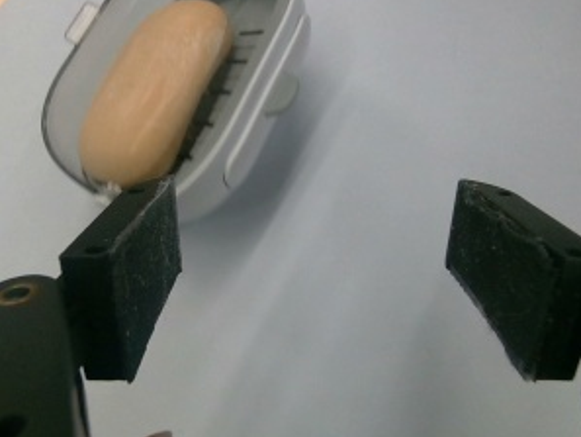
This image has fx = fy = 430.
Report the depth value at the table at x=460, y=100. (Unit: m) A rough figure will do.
around 0.22 m
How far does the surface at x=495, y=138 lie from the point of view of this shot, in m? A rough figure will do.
around 0.21 m
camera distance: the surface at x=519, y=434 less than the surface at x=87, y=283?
no
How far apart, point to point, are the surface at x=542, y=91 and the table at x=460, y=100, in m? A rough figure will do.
around 0.04 m
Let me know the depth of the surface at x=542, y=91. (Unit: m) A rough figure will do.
around 0.22 m
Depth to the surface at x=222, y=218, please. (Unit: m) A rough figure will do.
around 0.21 m
